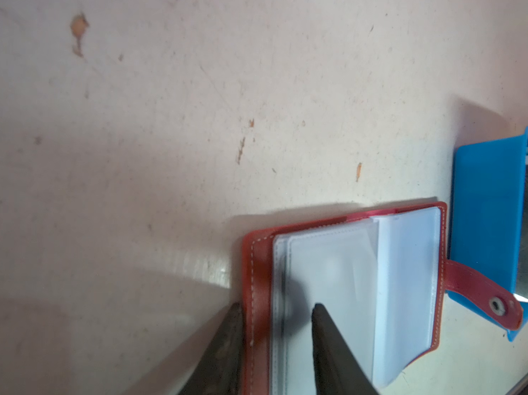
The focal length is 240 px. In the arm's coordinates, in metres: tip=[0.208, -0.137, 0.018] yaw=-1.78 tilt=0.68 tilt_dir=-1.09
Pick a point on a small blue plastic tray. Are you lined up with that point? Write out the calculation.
Small blue plastic tray: at (490, 163)
Spot straight below the gripper: (275, 321)
Error right in the picture ≈ 0.166 m
Error up in the picture ≈ 0.059 m
Picture right, in the arm's axes = (cos(yaw), sin(yaw)) = (cos(-1.78), sin(-1.78)) = (-0.208, -0.978)
Picture up, in the arm's axes = (-sin(yaw), cos(yaw)) = (0.978, -0.208)
Move = error right · picture right + error up · picture up = 0.166 · (-0.208, -0.978) + 0.059 · (0.978, -0.208) = (0.023, -0.175) m
Target = tip + move = (0.208, -0.137) + (0.023, -0.175) = (0.231, -0.312) m
Distance to move = √(0.023² + (-0.175)²) = 0.177 m
Lined up (within 0.02 m)? 0.177 ≥ 0.02, so no
